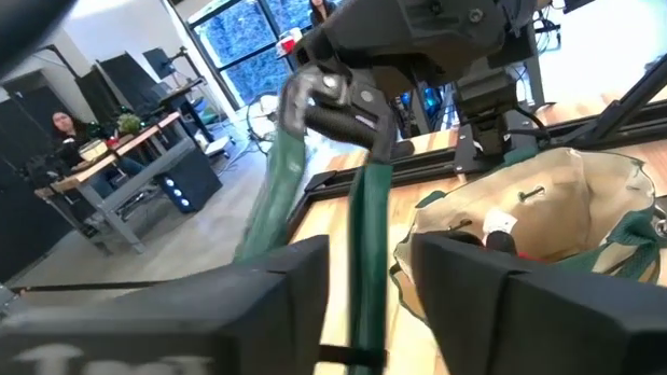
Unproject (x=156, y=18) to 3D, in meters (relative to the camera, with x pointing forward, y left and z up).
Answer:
(4.882, 2.457, 2.345)

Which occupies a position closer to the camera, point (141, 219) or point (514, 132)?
point (514, 132)

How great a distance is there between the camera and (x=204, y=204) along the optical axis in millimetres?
3523

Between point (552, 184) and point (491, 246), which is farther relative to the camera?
point (552, 184)

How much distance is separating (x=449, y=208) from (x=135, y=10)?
5688 millimetres

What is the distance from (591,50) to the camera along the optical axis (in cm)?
267.4

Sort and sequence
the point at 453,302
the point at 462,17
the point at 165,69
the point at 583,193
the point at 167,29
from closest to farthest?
the point at 453,302, the point at 462,17, the point at 583,193, the point at 165,69, the point at 167,29

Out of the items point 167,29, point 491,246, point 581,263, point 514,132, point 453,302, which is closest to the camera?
point 453,302

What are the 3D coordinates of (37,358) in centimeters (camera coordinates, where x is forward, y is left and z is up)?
(3.7, 3.1, -1.8)

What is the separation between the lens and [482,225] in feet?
0.98

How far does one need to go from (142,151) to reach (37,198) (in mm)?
1338

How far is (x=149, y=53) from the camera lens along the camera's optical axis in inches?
159.36

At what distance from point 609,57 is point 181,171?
3.69 metres

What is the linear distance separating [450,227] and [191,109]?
4.72m

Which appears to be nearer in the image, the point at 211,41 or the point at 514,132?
the point at 514,132

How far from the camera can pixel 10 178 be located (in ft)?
11.65

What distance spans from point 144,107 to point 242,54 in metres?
1.77

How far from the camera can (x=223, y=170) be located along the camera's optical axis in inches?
164.20

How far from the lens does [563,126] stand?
1.800ft

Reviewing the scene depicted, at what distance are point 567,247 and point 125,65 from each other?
14.939 feet

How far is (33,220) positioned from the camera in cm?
366.9

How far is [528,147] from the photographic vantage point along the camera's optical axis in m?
0.54

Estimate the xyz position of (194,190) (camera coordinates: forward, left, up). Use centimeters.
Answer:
(347.5, 137.5, -2.8)
